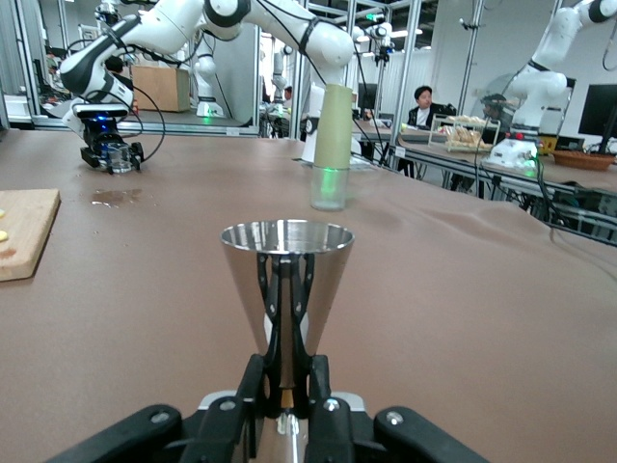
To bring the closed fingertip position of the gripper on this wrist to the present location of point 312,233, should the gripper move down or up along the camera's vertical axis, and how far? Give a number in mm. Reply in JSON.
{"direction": "up", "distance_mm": 63}

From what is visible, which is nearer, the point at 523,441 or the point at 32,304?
the point at 523,441

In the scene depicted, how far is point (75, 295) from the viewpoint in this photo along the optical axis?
37.6cm

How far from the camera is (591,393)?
30.2 centimetres

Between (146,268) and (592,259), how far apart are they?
672mm

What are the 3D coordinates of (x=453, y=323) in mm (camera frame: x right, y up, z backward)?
(147, -91, -387)

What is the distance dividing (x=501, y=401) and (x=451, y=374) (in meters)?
0.041

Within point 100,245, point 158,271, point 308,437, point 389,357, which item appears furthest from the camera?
point 100,245

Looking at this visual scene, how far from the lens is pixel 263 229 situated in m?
0.145

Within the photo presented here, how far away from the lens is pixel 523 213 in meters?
0.849

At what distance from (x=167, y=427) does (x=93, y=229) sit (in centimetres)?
53.0

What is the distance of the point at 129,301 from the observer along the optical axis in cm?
37.5

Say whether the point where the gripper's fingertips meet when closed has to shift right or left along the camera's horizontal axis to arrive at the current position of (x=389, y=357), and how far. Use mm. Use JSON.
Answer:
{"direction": "right", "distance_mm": 79}

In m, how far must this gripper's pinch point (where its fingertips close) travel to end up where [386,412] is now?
0.062

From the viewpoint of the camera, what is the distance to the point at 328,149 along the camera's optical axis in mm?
704

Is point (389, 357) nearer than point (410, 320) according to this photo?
Yes

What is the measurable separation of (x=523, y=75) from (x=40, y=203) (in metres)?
1.792

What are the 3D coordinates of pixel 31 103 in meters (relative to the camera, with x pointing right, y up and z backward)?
(-1.548, 0.727, -2.041)

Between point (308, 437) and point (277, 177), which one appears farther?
point (277, 177)

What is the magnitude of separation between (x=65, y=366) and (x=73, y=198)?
50.3 centimetres

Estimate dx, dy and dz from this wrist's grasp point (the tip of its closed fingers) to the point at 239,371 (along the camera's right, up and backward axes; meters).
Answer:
(-0.047, -0.045, -0.130)

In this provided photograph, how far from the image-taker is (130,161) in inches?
36.78

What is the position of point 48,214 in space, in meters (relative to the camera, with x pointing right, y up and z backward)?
(-0.384, 0.031, -0.540)

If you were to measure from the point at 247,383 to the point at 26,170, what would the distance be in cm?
98.1

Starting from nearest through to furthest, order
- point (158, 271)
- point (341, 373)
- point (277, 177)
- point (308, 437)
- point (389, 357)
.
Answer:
point (308, 437) < point (341, 373) < point (389, 357) < point (158, 271) < point (277, 177)

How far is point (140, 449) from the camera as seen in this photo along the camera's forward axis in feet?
0.324

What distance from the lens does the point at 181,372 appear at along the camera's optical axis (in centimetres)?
28.6
